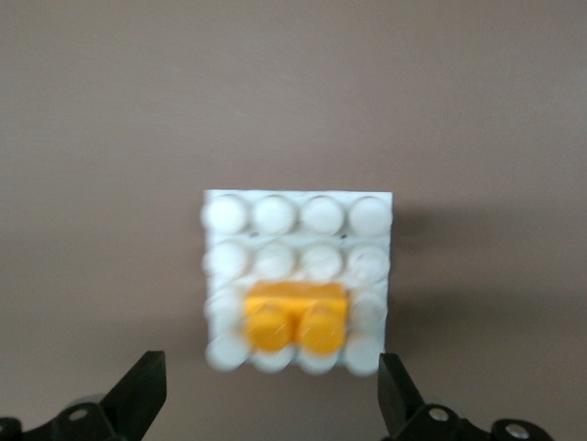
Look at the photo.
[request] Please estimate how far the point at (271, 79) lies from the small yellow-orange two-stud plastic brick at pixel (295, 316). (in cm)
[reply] approximately 15.6 cm
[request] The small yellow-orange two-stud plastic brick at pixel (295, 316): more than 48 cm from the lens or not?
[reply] no
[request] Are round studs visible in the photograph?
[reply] Yes, they are.
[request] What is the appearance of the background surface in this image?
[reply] The background is a plain, smooth, brownish-grey surface.
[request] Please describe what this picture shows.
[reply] The picture shows a yellow-orange two-stud toy brick on a white studded piece against a plain brownish-grey surface, with two black gripper fingers visible at the bottom edge.
